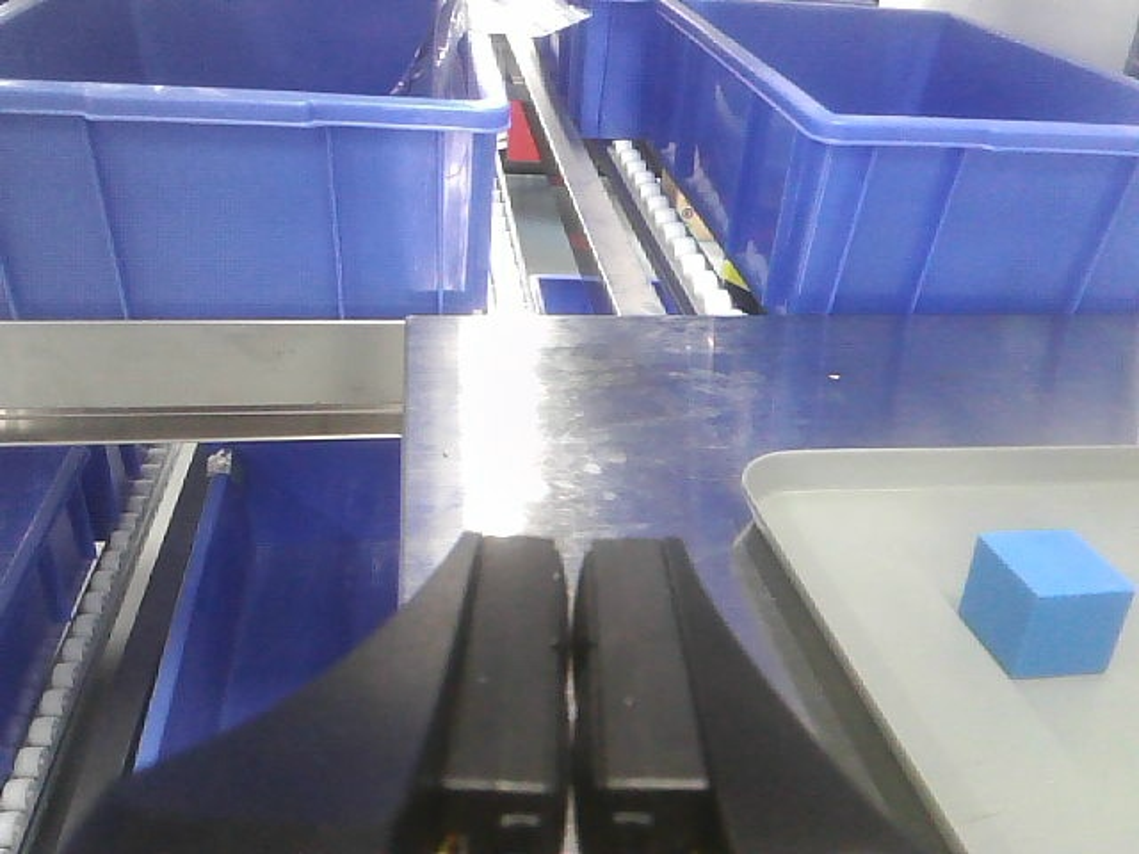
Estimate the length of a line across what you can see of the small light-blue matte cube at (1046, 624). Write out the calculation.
Real span ~ 5.0 cm
Edges: (1046, 531), (1046, 675)
Apparent span = 675 - 531 = 144 px
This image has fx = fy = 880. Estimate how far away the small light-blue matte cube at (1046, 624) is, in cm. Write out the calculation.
Depth = focal length * real span / apparent span = 880 * 5.0 / 144 = 30.6 cm
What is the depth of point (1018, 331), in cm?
62.1
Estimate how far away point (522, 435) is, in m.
0.446
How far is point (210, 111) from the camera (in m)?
0.503
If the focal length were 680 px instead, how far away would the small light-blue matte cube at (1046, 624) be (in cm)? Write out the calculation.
Depth = focal length * real span / apparent span = 680 * 5.0 / 144 = 23.6 cm
